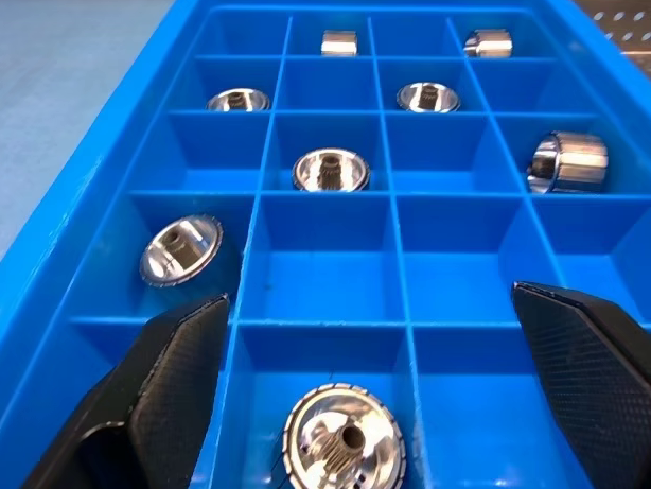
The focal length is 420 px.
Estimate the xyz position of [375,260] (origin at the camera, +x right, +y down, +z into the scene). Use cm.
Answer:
(2.3, 0.7, 19.4)

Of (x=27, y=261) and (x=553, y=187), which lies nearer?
(x=27, y=261)

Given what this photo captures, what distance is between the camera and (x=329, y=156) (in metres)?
0.206

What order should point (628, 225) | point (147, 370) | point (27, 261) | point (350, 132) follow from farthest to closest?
point (350, 132)
point (628, 225)
point (27, 261)
point (147, 370)

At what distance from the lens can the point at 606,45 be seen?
0.679ft

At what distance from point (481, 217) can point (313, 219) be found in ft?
0.237

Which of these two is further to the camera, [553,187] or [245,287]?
[553,187]

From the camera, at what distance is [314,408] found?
130 millimetres

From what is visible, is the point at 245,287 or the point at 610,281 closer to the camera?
the point at 245,287

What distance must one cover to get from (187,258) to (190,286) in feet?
0.040

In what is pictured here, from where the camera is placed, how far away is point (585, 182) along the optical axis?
0.611 ft

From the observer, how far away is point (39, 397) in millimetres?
110

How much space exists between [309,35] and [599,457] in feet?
0.862

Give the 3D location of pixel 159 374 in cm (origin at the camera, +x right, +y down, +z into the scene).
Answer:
(-2.6, 2.1, 6.6)

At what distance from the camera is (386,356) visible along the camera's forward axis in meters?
0.147

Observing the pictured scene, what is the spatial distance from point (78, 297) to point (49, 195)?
0.037m

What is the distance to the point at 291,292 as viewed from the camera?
0.183 meters

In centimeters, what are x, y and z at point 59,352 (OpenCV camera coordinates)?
(-7.5, 3.1, 11.8)

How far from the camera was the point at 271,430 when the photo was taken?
0.146m

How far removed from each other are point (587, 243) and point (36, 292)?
20.9cm

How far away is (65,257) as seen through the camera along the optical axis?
4.94 inches

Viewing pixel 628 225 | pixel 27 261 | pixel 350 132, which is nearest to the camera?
pixel 27 261

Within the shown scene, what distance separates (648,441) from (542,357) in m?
0.030
